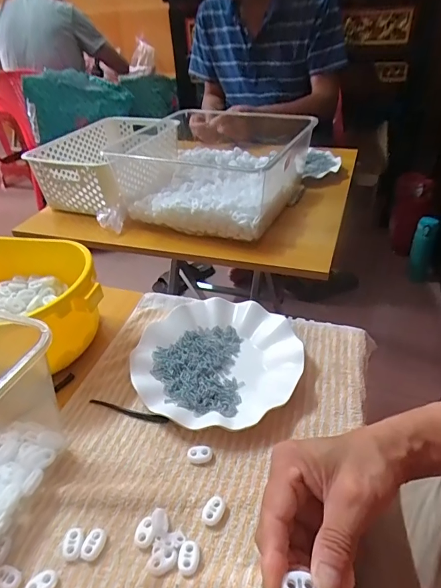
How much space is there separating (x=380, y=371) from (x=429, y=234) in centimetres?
51.2

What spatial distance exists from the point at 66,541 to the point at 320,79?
125.6cm

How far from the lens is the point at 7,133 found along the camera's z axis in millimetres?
2265

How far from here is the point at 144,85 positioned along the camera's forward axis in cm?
148.1

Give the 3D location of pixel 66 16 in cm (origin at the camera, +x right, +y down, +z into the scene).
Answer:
(-60.9, -109.3, 158.4)

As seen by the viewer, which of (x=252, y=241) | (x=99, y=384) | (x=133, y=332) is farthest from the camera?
(x=252, y=241)

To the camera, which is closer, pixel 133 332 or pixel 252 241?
pixel 133 332

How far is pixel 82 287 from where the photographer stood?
0.422 m

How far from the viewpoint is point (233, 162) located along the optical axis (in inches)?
32.92

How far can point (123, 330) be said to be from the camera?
20.21 inches

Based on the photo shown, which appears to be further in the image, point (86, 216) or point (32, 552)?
point (86, 216)

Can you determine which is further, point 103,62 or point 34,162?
point 103,62

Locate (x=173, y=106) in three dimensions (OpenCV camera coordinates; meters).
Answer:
(-0.180, -0.720, 1.542)

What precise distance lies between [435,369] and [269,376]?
2.979ft

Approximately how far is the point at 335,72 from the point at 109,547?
1.289m

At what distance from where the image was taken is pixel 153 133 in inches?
36.89

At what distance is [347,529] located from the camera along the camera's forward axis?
0.249 meters

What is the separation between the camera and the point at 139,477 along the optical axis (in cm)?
35.4

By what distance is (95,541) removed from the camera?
31.1 cm

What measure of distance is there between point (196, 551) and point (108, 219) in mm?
574

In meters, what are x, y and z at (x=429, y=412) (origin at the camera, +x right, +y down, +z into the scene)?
(0.164, 0.093, 0.316)

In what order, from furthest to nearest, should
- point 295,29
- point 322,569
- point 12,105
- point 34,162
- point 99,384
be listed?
point 12,105
point 295,29
point 34,162
point 99,384
point 322,569

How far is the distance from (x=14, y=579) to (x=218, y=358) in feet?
0.838
